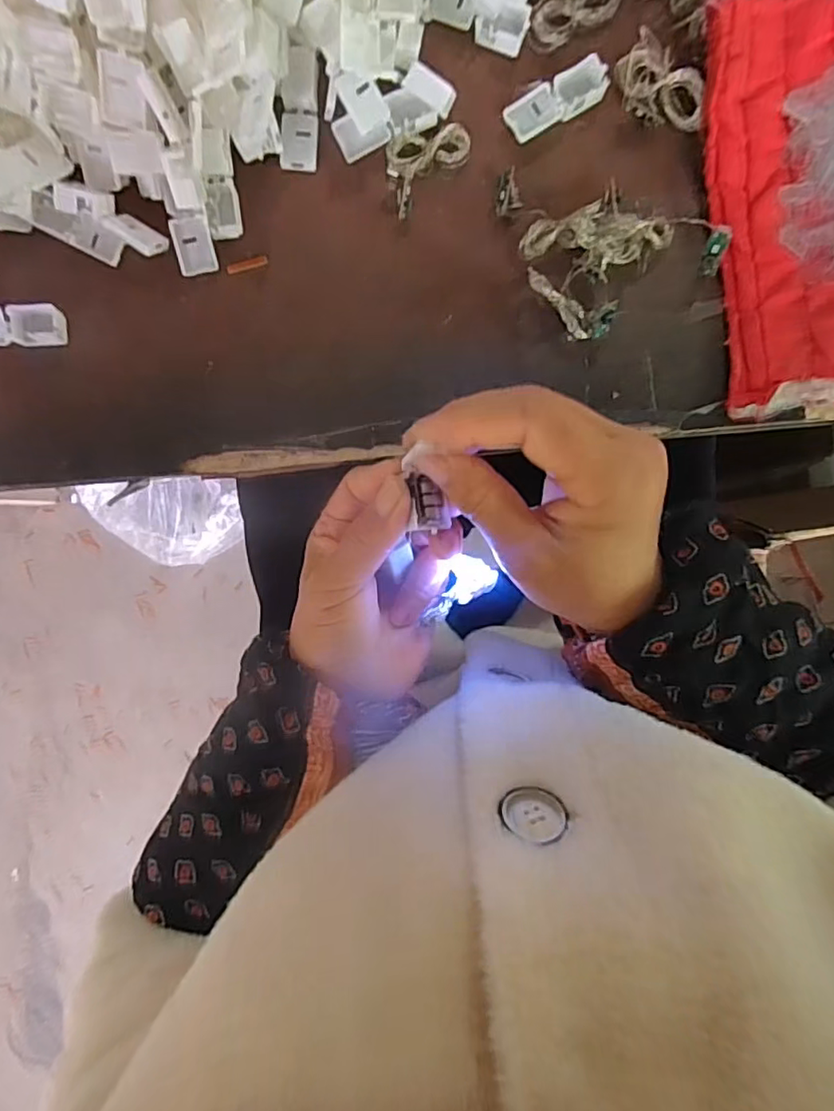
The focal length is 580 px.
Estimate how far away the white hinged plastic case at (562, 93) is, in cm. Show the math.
Opposite edges: (505, 126), (608, 68)
Real span ≈ 6.3 cm
Apparent span = √((608 − 505)² + (126 − 68)²) = 118 px
Distance = focal length × real span ÷ apparent span = 580 × 6.3 ÷ 118 = 31.0 cm
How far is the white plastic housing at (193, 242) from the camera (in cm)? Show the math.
Opposite edges: (185, 214), (201, 276)
Real span ≈ 3.4 cm
Apparent span = √((201 − 185)² + (276 − 214)²) = 64 px
Distance = focal length × real span ÷ apparent span = 580 × 3.4 ÷ 64 = 30.8 cm
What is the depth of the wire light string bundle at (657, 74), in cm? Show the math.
Opposite edges: (618, 60), (699, 129)
Real span ≈ 5.7 cm
Apparent span = √((699 − 618)² + (129 − 60)²) = 106 px
Distance = focal length × real span ÷ apparent span = 580 × 5.7 ÷ 106 = 31.2 cm
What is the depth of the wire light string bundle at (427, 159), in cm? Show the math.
Opposite edges: (395, 203), (469, 134)
Real span ≈ 5.4 cm
Apparent span = √((469 − 395)² + (203 − 134)²) = 101 px
Distance = focal length × real span ÷ apparent span = 580 × 5.4 ÷ 101 = 31.0 cm
